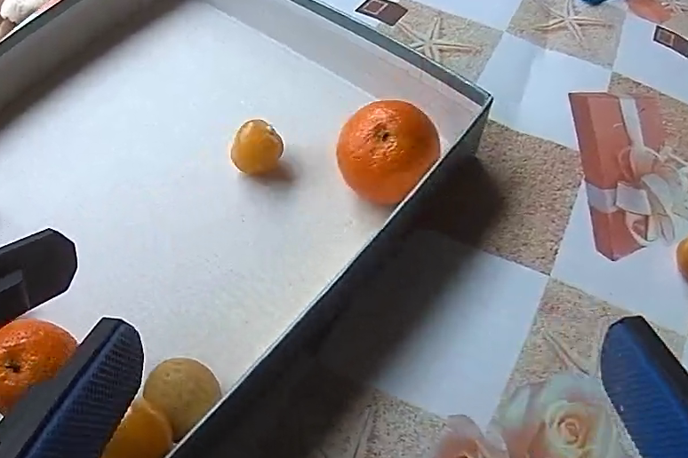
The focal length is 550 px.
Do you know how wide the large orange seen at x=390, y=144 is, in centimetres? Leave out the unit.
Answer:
3.6
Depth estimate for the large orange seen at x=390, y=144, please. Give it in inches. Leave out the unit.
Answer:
7.8
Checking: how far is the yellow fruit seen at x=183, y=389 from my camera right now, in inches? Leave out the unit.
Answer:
5.8
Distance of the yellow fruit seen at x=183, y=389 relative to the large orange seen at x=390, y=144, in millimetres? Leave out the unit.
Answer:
111
